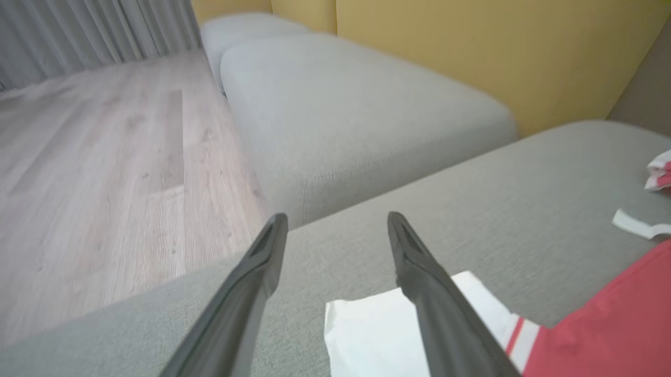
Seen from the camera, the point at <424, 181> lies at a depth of 0.358 m.
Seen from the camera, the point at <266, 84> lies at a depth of 0.694 m.
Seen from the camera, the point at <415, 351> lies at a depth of 0.177 m.
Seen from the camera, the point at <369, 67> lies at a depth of 0.722 m.
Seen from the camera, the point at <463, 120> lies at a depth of 0.514 m.
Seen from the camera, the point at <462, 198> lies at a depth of 0.306 m.
